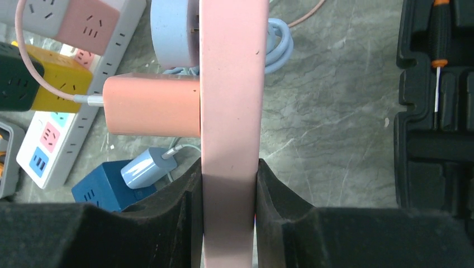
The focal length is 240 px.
Edge to edge, the plug at (148, 167) spans 4.5 cm.
The real-world distance between the socket strip at (48, 170) and the plug at (148, 167) is approximately 19.1 cm.
Of the two, the socket strip at (48, 170) and the plug at (148, 167), the one nearest the camera is the plug.
